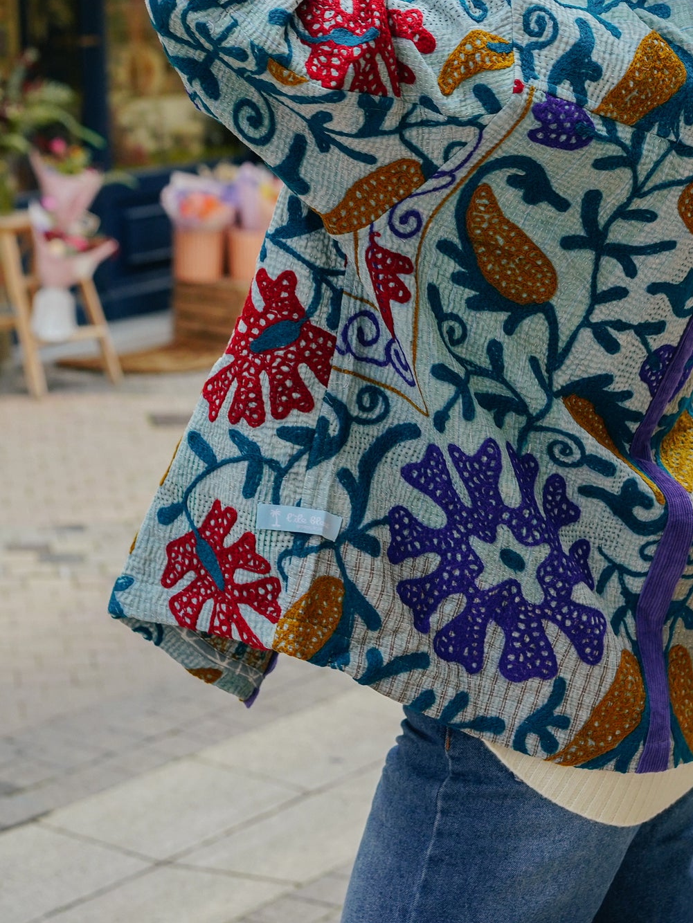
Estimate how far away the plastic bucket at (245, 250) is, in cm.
893.0
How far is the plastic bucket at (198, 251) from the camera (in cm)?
893.0
